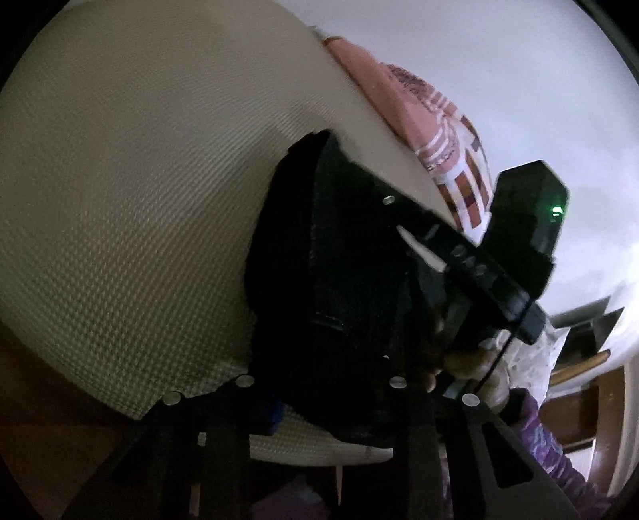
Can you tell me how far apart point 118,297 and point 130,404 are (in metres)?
0.048

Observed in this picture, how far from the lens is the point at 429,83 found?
1.434ft

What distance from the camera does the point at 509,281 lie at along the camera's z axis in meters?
0.109

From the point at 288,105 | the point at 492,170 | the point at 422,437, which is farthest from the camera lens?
the point at 492,170

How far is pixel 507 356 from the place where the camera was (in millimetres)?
957

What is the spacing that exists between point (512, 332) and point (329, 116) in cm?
27.5

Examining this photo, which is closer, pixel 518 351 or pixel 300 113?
pixel 300 113

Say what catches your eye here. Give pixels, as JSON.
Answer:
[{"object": "pants", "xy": [320, 248]}]

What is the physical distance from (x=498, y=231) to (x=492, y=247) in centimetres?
1.5

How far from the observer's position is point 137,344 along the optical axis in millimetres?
82

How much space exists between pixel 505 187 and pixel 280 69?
10.16 inches

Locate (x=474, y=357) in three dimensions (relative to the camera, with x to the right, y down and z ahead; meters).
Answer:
(0.114, 0.064, 0.148)

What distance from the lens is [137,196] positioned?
0.094 meters

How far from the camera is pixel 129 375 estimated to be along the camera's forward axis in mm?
76

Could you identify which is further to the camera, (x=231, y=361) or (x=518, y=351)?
(x=518, y=351)

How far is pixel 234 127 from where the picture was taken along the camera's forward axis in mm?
146

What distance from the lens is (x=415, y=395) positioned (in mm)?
72

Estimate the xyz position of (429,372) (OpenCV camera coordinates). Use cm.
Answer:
(8.7, 8.1, 17.1)
